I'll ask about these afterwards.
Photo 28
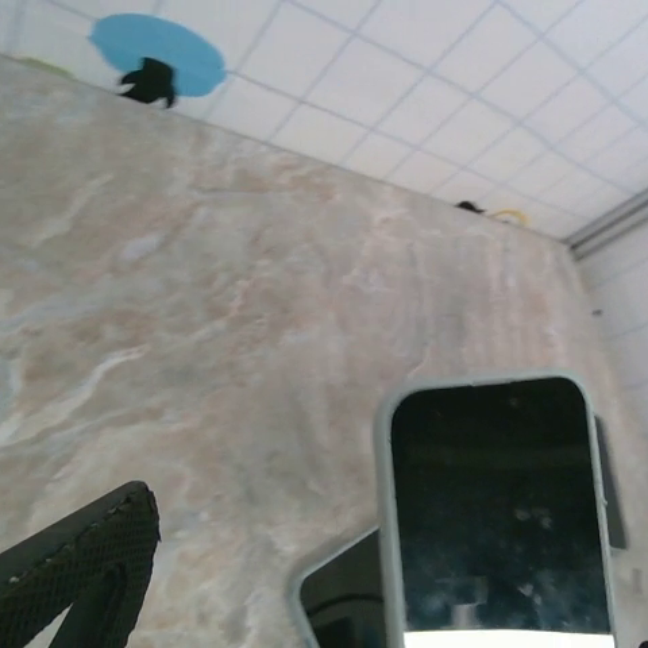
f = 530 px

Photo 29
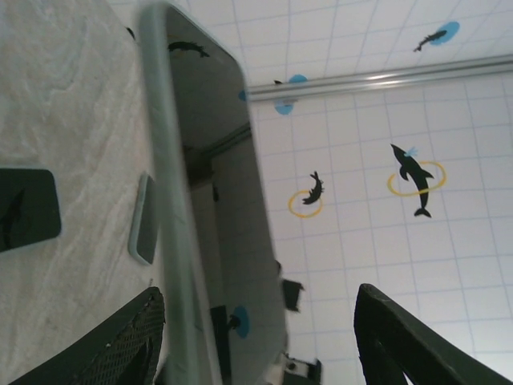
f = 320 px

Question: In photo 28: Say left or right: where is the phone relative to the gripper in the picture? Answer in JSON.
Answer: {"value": "right"}

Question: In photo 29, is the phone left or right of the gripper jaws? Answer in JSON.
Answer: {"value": "left"}

